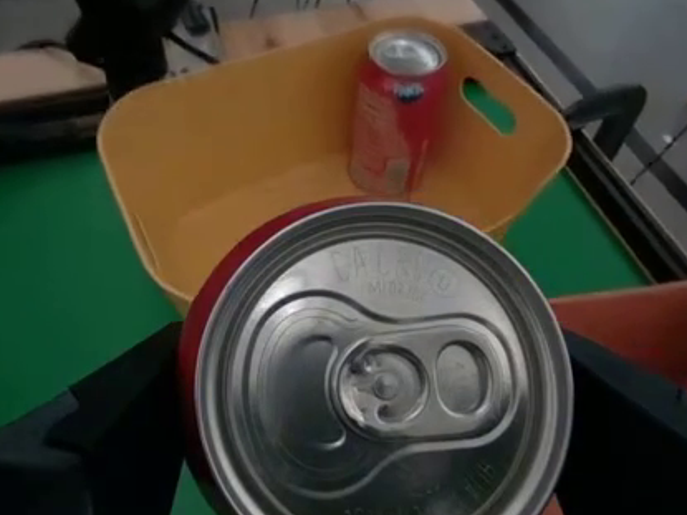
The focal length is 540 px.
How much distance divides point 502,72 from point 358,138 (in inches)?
4.48

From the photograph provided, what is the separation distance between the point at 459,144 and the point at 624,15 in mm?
2282

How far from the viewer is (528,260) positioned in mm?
447

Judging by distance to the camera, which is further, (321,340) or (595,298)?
(595,298)

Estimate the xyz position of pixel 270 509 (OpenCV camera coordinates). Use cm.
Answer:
(-1.0, 3.5, 7.5)

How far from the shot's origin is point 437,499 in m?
0.078

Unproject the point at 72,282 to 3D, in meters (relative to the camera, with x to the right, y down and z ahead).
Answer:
(-0.211, 0.019, 0.399)

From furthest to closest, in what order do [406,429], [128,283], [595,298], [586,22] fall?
[586,22]
[128,283]
[595,298]
[406,429]

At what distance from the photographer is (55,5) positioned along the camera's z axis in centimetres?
216.2

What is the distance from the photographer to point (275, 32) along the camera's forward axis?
600 millimetres

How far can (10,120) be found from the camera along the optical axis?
488 mm

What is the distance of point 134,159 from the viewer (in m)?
0.365

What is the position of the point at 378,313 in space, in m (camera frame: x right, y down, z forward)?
(0.005, 0.009, 0.084)

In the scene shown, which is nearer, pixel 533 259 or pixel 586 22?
pixel 533 259

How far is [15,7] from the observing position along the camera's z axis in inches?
84.62

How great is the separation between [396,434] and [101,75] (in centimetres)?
56.1

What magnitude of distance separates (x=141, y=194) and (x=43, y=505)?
1.187 ft

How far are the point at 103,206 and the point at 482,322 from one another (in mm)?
429

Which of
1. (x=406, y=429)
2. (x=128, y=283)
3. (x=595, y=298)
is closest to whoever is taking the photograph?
(x=406, y=429)

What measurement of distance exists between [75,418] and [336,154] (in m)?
0.441

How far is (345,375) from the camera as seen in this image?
0.081 m

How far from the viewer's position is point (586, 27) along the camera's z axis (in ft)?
7.216

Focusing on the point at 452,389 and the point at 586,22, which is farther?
the point at 586,22
